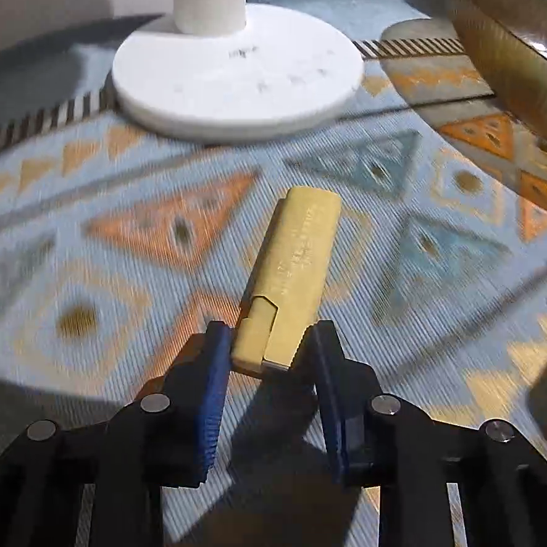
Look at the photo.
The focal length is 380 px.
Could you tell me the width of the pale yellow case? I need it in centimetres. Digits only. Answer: 2.5
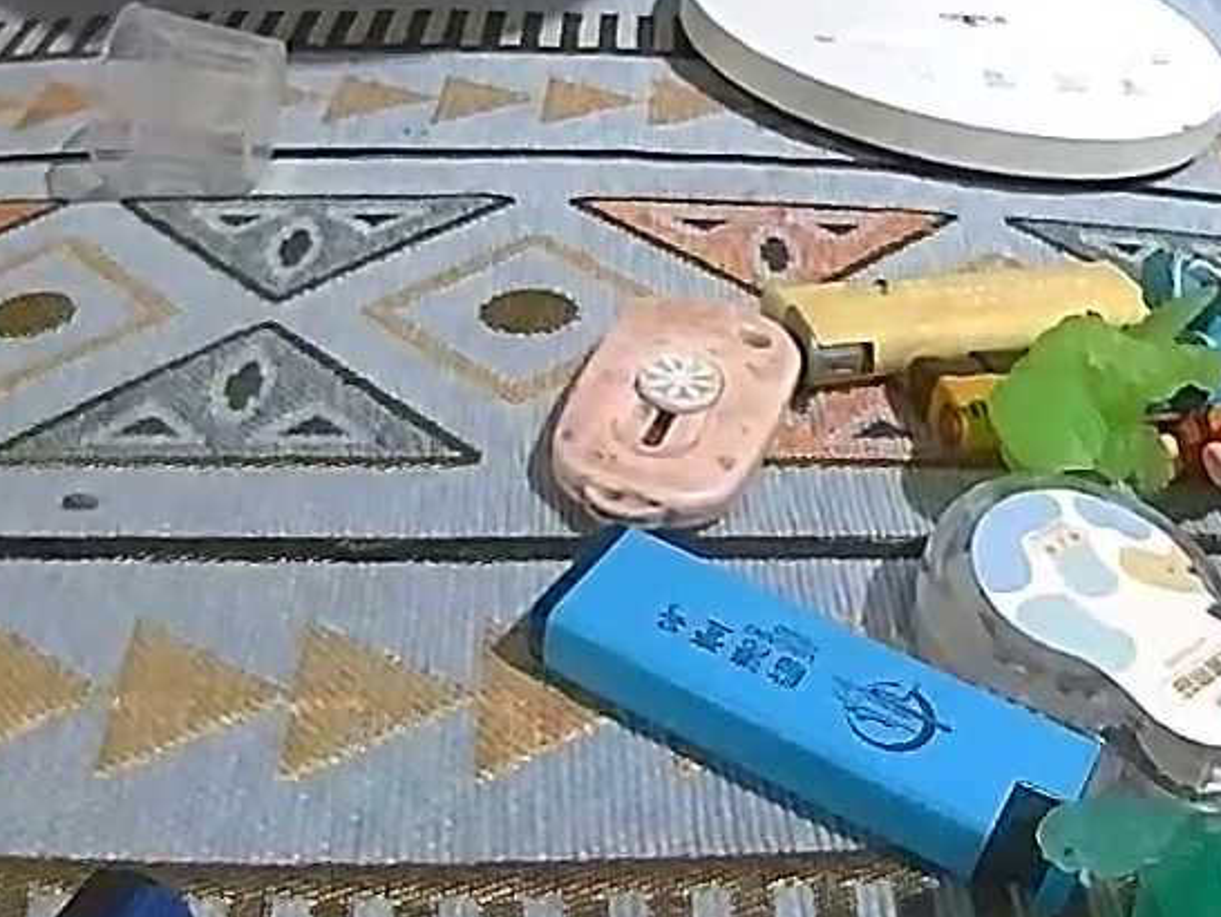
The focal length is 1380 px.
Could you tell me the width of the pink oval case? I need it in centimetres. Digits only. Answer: 3.5
